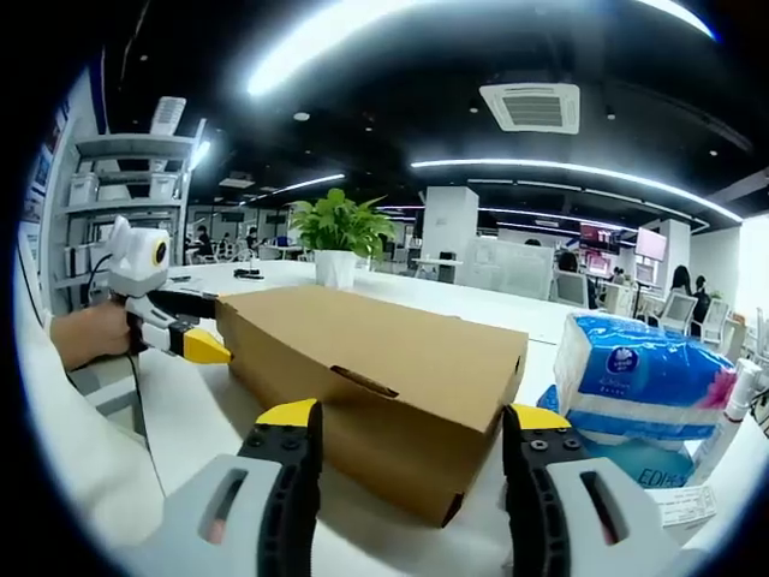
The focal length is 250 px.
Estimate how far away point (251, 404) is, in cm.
20.0
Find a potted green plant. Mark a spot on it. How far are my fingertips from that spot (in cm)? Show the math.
Where the fingertips would meet: at (425, 396), depth ≈ 12.8 cm
Potted green plant: at (340, 228), depth ≈ 77.2 cm
Ahead = object depth − fingertip depth = 77.2 − 12.8 = 64.4 cm
Right of the fingertips ≈ -21.6 cm
Down from the fingertips ≈ -25.9 cm
Straight-line distance = √(ahead² + right² + down²) = √(64.4² + (-21.6)² + (-25.9)²) = 72.7 cm
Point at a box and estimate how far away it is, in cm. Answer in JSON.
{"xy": [412, 384], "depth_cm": 11.0}
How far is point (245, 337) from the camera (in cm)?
18.2
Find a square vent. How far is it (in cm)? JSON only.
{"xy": [522, 107], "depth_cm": 183.5}
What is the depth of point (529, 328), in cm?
55.9
